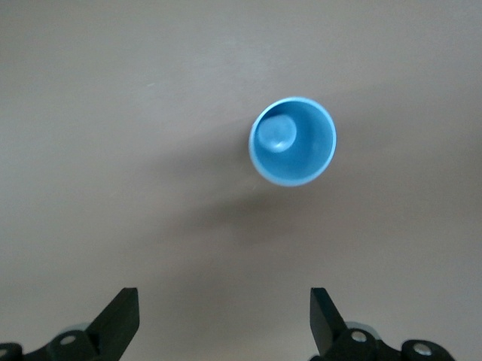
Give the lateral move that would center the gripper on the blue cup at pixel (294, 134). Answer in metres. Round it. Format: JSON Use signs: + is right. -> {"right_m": 0.07}
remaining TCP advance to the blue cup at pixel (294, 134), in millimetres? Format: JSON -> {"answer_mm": 216}
